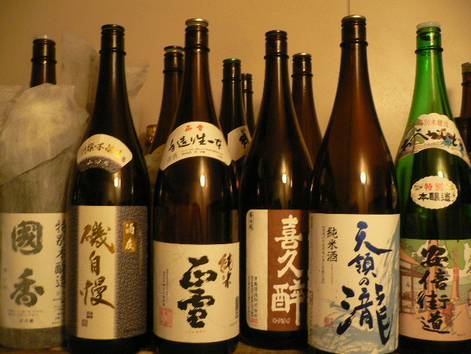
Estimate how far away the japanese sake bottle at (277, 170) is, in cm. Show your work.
Endpoints: (281, 29), (269, 349)
True size ≈ 41.9 cm
Size in pixels = √((281 − 269)² + (349 − 29)²) = 320 px
Focal length ≈ 480 px
Depth = focal length × true size ÷ size in pixels = 480 × 41.9 ÷ 320 = 62.9 cm
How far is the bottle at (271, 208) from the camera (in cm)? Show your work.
Endpoints: (281, 29), (269, 349)
True size ≈ 41.9 cm
Size in pixels = √((281 − 269)² + (349 − 29)²) = 320 px
Depth = focal length × true size ÷ size in pixels = 480 × 41.9 ÷ 320 = 62.9 cm
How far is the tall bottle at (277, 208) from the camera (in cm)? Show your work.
Endpoints: (281, 29), (269, 349)
True size ≈ 41.9 cm
Size in pixels = √((281 − 269)² + (349 − 29)²) = 320 px
Depth = focal length × true size ÷ size in pixels = 480 × 41.9 ÷ 320 = 62.9 cm
